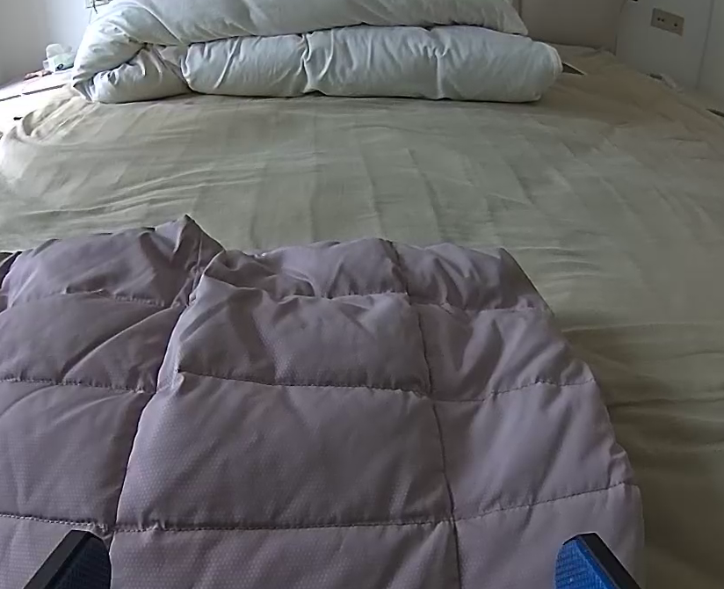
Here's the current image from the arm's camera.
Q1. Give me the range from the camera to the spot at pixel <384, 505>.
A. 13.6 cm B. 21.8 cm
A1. B

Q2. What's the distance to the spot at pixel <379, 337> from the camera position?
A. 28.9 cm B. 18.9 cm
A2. A

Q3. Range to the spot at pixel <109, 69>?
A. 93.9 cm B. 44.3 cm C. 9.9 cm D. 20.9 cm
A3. A

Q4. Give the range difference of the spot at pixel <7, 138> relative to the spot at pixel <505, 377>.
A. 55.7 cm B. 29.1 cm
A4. A

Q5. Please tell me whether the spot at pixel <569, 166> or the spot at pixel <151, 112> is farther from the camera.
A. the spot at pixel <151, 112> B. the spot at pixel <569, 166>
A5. A

